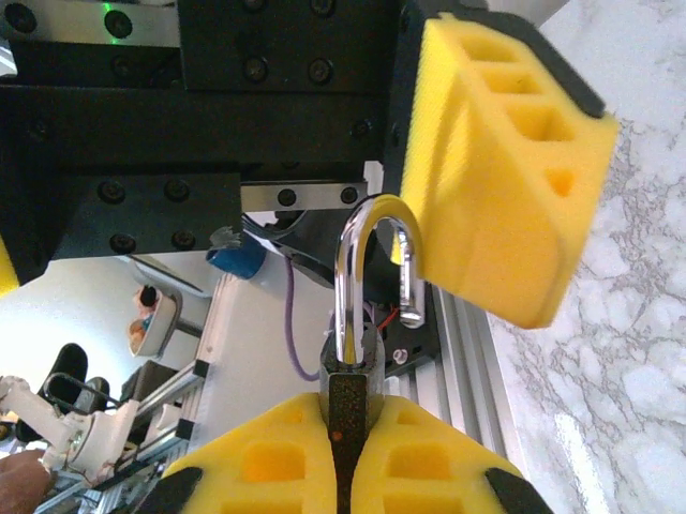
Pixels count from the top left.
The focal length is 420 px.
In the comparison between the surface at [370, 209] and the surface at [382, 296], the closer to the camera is the surface at [370, 209].
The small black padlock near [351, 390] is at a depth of 7.4 centimeters.
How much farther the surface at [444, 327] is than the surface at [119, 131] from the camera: 26.5 centimeters.
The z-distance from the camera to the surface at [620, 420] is 23.3 centimeters.
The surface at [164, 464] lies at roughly 72.6 centimeters from the camera.
